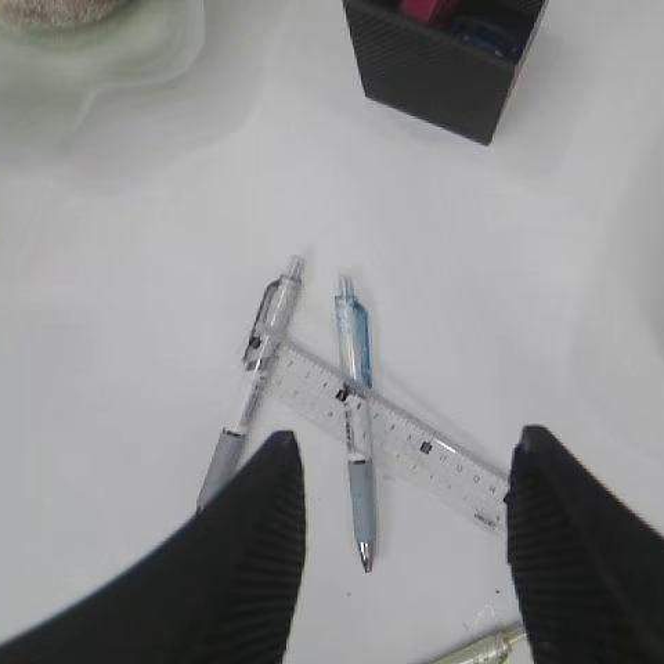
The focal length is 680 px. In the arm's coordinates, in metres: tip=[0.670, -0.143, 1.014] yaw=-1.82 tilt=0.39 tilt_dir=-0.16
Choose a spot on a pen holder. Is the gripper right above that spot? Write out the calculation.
Pen holder: pixel (423, 69)
Going straight down, the gripper lands at: (409, 336)
Error right in the picture ≈ 0.007 m
Error up in the picture ≈ 0.116 m
Picture right, in the arm's axes = (cos(yaw), sin(yaw)) = (cos(-1.82), sin(-1.82)) = (-0.247, -0.969)
Picture up, in the arm's axes = (-sin(yaw), cos(yaw)) = (0.969, -0.247)
Move = error right × picture right + error up × picture up = 0.007 × (-0.247, -0.969) + 0.116 × (0.969, -0.247) = (0.111, -0.035) m
Target = tip + move = (0.670, -0.143) + (0.111, -0.035) = (0.781, -0.178) m
Distance to move = √(0.111² + (-0.035)²) = 0.116 m
Lined up (within 0.02 m)? 0.116 ≥ 0.02, so no
